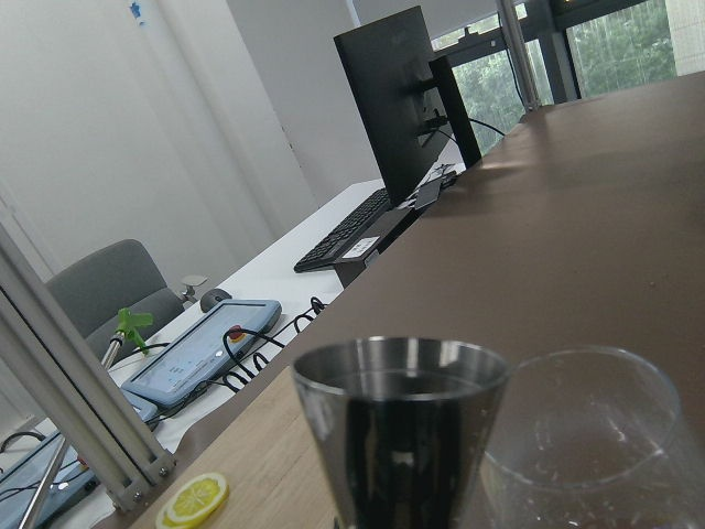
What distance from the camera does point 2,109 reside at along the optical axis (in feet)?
6.85

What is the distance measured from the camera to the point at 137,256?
79.85 inches

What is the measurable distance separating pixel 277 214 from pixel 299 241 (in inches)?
45.69

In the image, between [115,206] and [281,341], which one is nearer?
[281,341]

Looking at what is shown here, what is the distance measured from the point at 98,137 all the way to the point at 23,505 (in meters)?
1.98

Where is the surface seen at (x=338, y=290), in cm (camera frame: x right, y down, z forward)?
(-3.0, 4.7, 105.2)

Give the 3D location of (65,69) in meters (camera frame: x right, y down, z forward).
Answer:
(-1.271, -0.874, 2.256)

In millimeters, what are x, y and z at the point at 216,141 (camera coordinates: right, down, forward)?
(-673, -620, 2525)

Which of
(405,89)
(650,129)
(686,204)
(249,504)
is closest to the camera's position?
(249,504)

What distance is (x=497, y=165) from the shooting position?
102.2 centimetres

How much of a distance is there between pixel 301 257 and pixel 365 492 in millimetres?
1155

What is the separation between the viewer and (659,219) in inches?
24.03

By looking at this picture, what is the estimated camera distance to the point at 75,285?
1.90 metres

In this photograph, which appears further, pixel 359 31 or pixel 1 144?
pixel 1 144

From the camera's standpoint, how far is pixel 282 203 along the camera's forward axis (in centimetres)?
254.1

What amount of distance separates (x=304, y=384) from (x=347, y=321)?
499 millimetres

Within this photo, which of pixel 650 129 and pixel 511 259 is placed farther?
pixel 650 129

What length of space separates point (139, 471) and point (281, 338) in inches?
17.08

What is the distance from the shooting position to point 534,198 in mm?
812

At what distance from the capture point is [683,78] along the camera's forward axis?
1.03 m

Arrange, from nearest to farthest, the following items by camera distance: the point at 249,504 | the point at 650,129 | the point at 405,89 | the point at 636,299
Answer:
the point at 249,504 < the point at 636,299 < the point at 650,129 < the point at 405,89

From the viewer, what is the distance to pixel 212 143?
100.05 inches

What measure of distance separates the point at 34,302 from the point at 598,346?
51.6 cm
